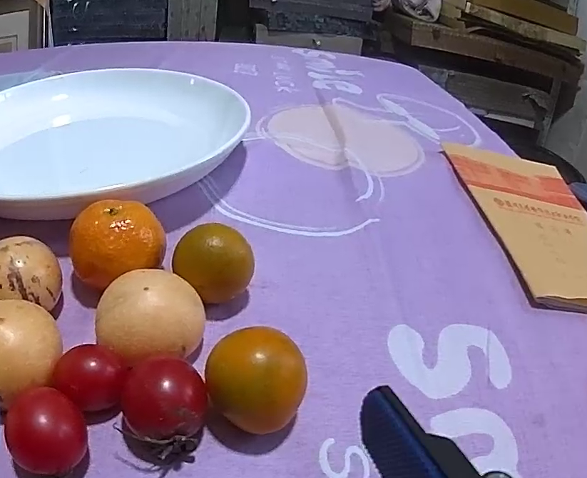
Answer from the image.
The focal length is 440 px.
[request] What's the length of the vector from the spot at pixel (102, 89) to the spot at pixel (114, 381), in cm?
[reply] about 33.9 cm
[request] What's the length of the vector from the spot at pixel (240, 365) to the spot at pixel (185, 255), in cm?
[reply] about 6.9 cm
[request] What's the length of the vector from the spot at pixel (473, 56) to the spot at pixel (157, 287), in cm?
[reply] about 144.2 cm
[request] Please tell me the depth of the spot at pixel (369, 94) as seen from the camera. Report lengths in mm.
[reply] about 546 mm
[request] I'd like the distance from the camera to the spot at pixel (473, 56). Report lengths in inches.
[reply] about 50.4 in
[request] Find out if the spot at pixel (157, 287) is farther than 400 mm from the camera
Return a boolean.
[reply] false
